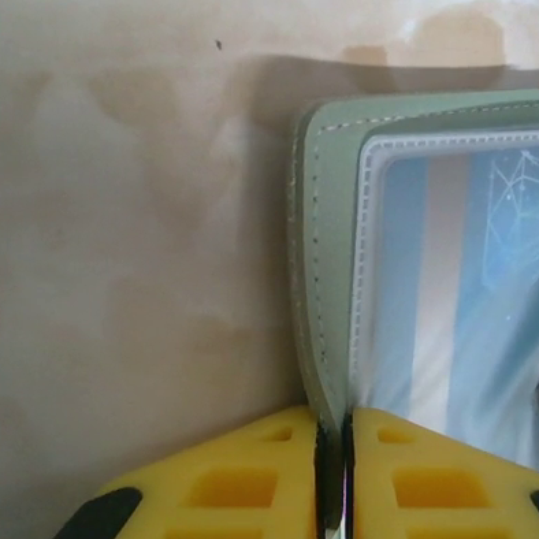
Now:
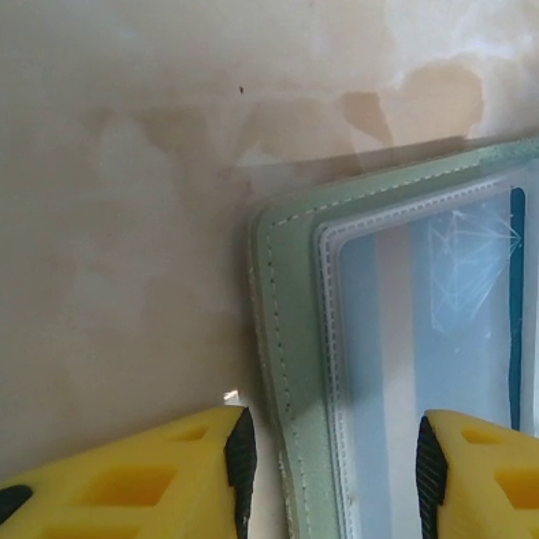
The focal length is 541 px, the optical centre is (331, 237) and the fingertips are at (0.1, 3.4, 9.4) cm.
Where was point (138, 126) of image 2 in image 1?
[88, 93]
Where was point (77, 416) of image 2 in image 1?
[38, 451]
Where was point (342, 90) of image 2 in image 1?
[343, 44]
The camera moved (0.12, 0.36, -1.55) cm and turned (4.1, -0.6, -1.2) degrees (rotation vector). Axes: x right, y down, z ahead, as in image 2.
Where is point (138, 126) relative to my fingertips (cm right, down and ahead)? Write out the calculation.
Match in image 1: (88, 93)
Lens distortion: small
Without the rotation = (88, 93) rotated by (-4.1, 0.6, 1.2) degrees = (101, 129)
Parallax in x = 101 − 138 = -37 px
Pixels from centre = 101 − 331 = -230 px
Depth = (focal length × move right − pixels from centre × move ahead) ÷ parallax = (541 × 0.12 − (-230) × (-1.55)) ÷ (-37) = (64.92 − 356.5) ÷ (-37) = -291.58 ÷ (-37) = 7.9 cm
Right of the camera = (x − centre x) × depth ÷ focal length = (138 − 331) × 7.9 ÷ 541 = -2.8 cm
Down from the camera = (y − centre y) × depth ÷ focal length = (126 − 237) × 7.9 ÷ 541 = -1.6 cm
Offset = (right, down, depth) − fingertips = (-2.8, -1.6, 7.9) − (0.1, 3.4, 9.4) = (-2.9, -5.0, -1.5) cm
Would the fingertips close on that exact spot? no
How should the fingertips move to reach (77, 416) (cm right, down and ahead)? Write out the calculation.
Match in image 1: (38, 451)
Lens distortion: small
Without the rotation = (38, 451) rotated by (-4.1, 0.6, 1.2) degrees = (31, 489)
Parallax in y = 489 − 416 = 73 px
Pixels from centre = 489 − 237 = 252 px
Depth = (focal length × move down − pixels from centre × move ahead) ÷ parallax = (541 × 0.36 − 252 × (-1.55)) ÷ 73 = (194.76 − (-390.6)) ÷ 73 = 585.36 ÷ 73 = 8.0 cm
Right of the camera = (x − centre x) × depth ÷ focal length = (77 − 331) × 8.0 ÷ 541 = -3.8 cm
Down from the camera = (y − centre y) × depth ÷ focal length = (416 − 237) × 8.0 ÷ 541 = 2.6 cm
Offset = (right, down, depth) − fingertips = (-3.8, 2.6, 8.0) − (0.1, 3.4, 9.4) = (-3.9, -0.8, -1.4) cm
Would the fingertips close on that exact spot? maybe
